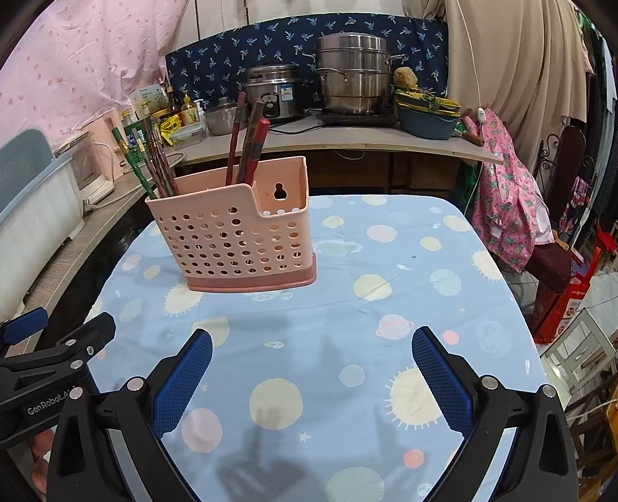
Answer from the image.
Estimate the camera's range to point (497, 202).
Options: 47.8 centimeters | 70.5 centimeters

70.5 centimeters

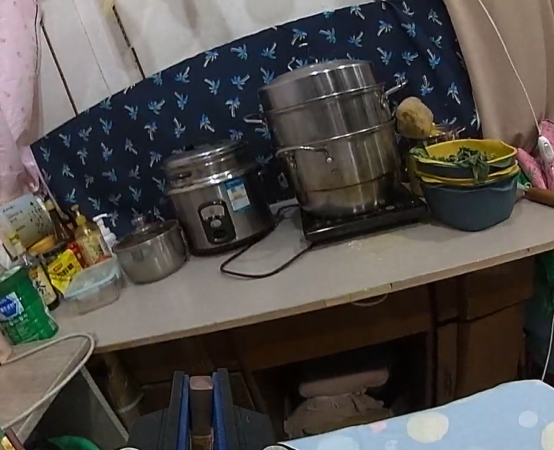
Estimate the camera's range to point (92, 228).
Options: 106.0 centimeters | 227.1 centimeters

106.0 centimeters

